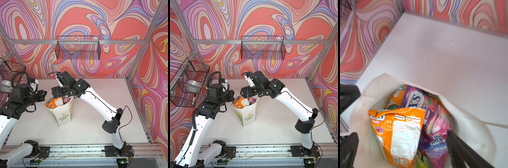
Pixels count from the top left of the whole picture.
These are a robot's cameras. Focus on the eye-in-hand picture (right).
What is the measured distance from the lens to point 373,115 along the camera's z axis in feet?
0.631

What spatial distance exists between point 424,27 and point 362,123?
1.756 ft

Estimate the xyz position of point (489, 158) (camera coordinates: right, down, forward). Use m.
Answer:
(0.197, 0.218, 0.355)

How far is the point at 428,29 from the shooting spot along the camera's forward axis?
0.528m

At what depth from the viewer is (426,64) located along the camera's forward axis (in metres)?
0.470

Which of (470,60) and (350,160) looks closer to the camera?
(350,160)

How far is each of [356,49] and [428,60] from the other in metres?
0.408

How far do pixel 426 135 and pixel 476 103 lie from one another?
0.266 meters

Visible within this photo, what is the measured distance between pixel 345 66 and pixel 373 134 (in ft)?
1.503

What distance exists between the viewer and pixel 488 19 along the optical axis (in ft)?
1.561

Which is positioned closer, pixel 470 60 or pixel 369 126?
pixel 369 126

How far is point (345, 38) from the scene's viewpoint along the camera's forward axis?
39.2 centimetres

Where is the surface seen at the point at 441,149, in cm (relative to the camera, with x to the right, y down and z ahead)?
(3.3, 12.1, 20.1)

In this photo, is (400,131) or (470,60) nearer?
(400,131)

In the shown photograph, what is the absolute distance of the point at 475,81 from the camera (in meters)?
0.427

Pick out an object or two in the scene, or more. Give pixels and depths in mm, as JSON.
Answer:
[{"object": "orange pouch", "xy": [402, 124], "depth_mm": 187}]

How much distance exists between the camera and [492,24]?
0.486 meters

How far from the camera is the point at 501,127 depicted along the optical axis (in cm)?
37.7
